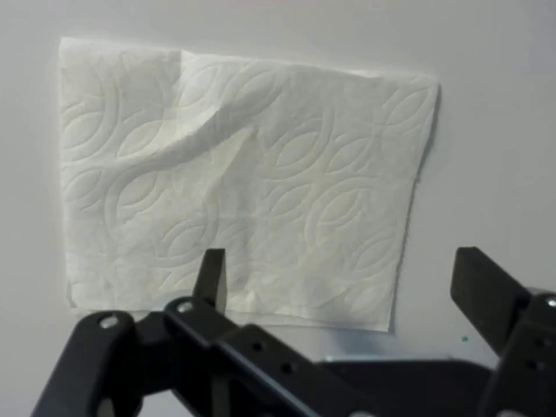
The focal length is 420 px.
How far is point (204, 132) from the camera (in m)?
0.208
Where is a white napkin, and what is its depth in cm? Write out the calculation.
Pixel: (244, 155)
Edge pixels: (62, 172), (408, 209)
Apparent size = √((408 - 62)² + (209 - 172)²) = 348 px
Physical size ≈ 17.9 cm
Depth = focal length · physical size / apparent size = 420 · 17.9 / 348 = 21.6 cm
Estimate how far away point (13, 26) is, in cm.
18.8
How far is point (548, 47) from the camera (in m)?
0.212
